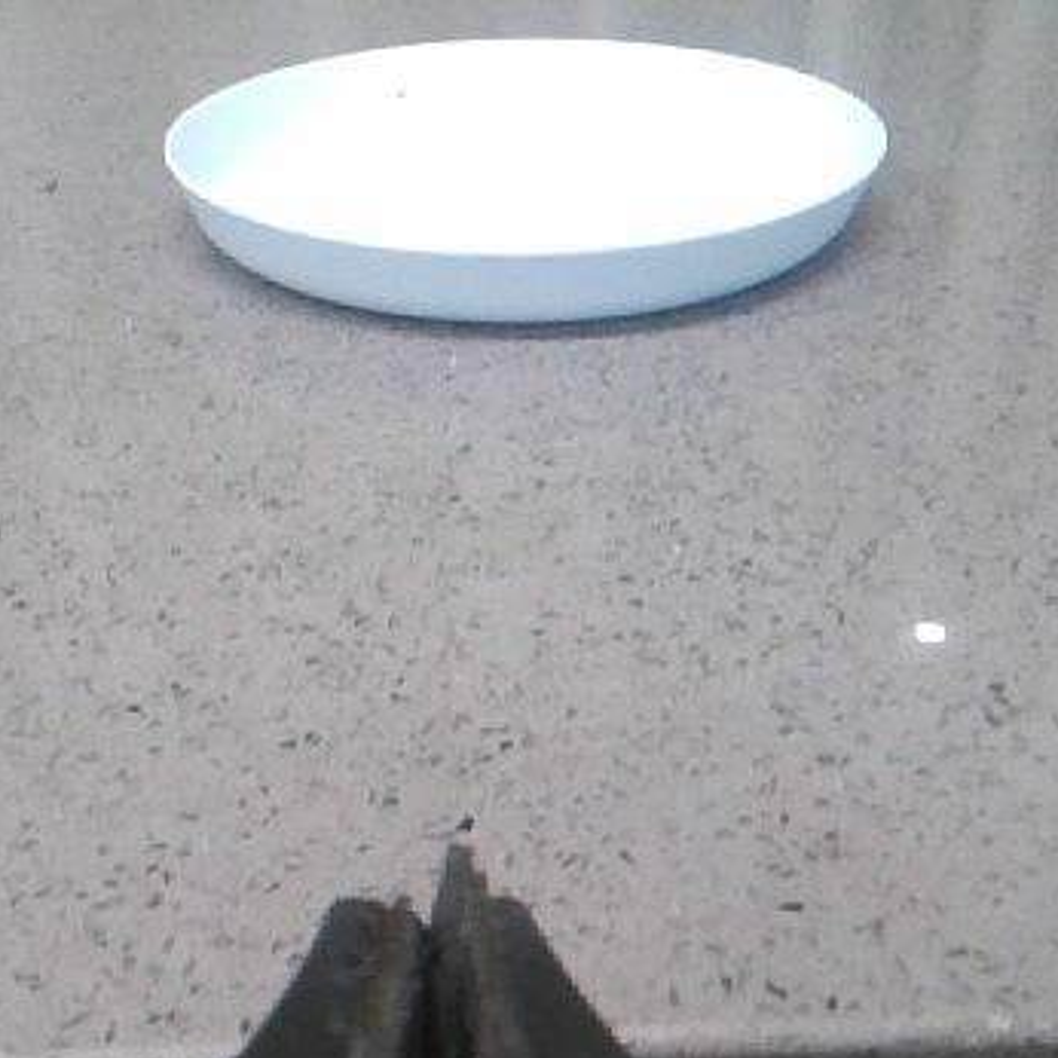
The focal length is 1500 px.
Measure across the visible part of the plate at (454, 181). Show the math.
Physical span ≈ 17.0 cm
Edges: (178, 180), (866, 180)
Apparent span = 866 - 178 = 688 px
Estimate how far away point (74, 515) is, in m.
0.27
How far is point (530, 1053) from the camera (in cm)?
9.4
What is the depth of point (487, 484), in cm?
28.0
